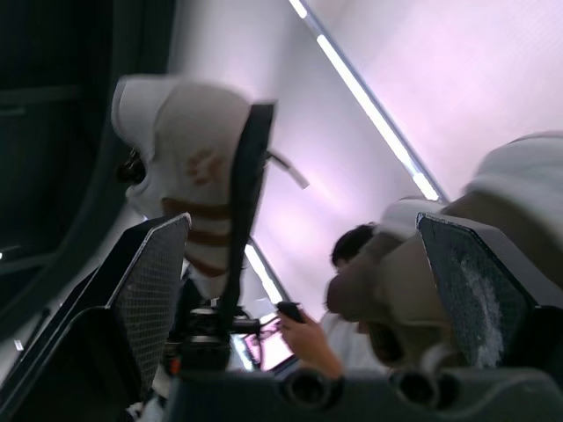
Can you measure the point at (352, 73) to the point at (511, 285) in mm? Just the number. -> 1263
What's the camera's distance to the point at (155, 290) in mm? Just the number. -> 80
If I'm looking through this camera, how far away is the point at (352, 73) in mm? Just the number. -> 1203
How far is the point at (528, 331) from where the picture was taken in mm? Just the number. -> 62
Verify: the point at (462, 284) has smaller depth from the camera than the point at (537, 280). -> no
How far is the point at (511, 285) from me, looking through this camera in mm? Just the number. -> 64
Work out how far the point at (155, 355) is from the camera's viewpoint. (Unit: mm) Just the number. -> 79
